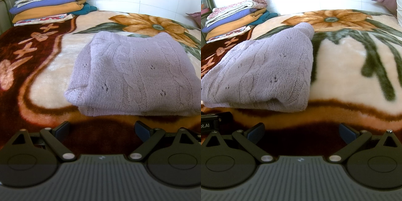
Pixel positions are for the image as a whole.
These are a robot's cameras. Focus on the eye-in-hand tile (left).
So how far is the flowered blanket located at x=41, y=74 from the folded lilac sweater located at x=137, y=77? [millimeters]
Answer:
about 189 millimeters
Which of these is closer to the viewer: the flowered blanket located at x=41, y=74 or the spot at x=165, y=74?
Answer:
the spot at x=165, y=74
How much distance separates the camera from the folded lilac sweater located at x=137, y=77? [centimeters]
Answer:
about 14.3 centimeters
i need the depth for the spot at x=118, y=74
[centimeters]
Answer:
about 14.1 centimeters
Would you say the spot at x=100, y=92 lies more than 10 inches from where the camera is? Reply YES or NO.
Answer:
NO
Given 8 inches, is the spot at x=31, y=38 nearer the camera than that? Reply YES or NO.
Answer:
NO
